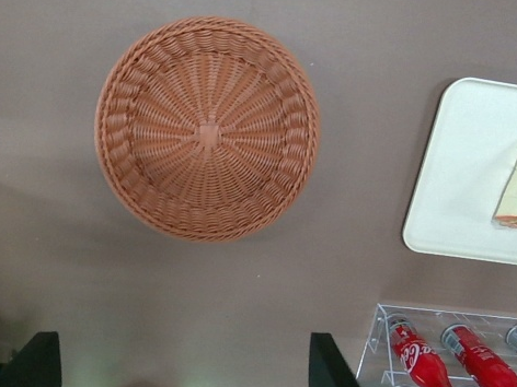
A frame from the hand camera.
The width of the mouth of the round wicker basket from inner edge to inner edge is 27.4 cm.
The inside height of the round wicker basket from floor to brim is 4.5 cm.
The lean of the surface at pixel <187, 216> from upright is 33°.
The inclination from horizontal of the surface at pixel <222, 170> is 3°.
